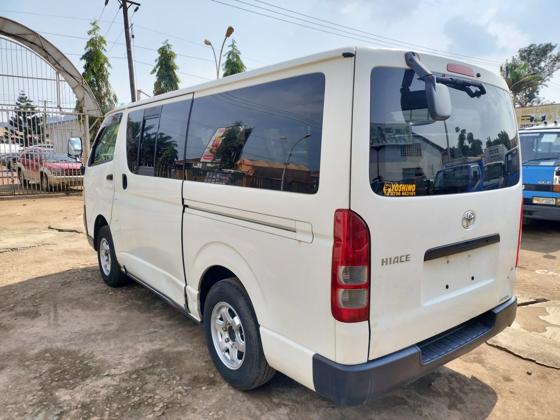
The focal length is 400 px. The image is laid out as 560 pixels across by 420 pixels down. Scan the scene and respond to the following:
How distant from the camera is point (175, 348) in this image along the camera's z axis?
3.36 meters

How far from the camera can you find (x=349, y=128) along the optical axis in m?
1.92

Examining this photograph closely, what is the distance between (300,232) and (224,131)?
103 centimetres

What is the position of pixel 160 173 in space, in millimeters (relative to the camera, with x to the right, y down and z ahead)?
(-1031, -315, 3420)

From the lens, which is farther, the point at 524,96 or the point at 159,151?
the point at 524,96

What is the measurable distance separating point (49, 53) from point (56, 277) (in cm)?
1169

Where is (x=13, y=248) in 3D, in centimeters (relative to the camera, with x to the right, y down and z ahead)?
(-454, 65, 676)

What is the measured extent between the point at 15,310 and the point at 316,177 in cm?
396

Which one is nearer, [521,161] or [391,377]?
[391,377]

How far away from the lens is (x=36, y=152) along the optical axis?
44.9 ft

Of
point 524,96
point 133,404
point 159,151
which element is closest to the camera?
point 133,404

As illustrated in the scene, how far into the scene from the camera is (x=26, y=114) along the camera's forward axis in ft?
44.4

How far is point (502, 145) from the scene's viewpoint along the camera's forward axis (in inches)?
104

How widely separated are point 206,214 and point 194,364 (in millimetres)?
1222

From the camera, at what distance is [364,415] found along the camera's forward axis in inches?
98.1

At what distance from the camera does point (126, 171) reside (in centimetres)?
403

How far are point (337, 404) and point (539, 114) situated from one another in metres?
31.0

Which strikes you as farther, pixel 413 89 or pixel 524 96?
pixel 524 96

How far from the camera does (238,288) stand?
8.48ft

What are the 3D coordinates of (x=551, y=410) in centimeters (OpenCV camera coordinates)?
(175, 129, 256)

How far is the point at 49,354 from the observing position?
3.29m

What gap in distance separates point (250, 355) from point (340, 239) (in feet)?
3.54

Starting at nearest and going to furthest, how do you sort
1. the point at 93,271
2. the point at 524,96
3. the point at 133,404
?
the point at 133,404 → the point at 93,271 → the point at 524,96
